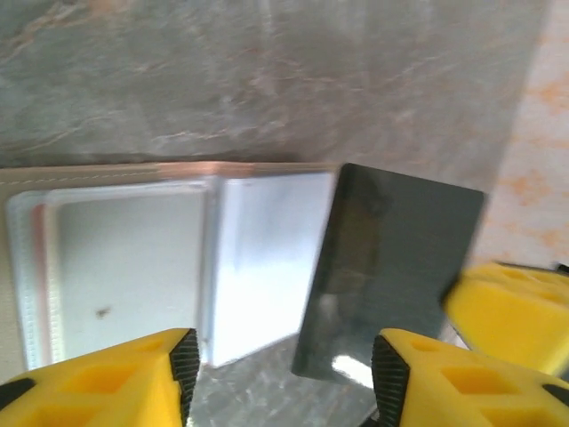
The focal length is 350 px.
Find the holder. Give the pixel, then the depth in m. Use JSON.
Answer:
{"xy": [133, 267], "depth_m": 0.123}

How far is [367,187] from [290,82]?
0.07 metres

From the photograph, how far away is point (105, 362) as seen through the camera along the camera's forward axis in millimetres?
71

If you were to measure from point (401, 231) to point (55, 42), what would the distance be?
12.1 centimetres

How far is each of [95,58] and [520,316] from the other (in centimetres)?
15.8

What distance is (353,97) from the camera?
203 millimetres

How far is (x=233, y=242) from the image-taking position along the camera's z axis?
15.2cm

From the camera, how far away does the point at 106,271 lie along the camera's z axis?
11.6 centimetres

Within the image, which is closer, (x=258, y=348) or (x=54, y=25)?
(x=54, y=25)

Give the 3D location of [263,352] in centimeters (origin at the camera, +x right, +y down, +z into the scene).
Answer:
(-1.0, 8.5, 21.4)

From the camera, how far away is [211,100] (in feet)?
0.45

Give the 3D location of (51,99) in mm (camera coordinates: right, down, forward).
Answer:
(-66, -33, 99)

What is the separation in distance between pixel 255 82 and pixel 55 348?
0.403ft

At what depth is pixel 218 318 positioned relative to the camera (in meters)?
0.16

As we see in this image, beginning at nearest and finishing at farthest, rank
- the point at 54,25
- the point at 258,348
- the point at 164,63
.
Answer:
the point at 54,25, the point at 164,63, the point at 258,348

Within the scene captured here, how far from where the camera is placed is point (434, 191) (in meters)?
0.12

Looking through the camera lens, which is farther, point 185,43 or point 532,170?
point 532,170

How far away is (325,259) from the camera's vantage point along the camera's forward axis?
0.13m

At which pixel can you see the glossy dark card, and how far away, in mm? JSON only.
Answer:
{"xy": [392, 267], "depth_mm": 126}
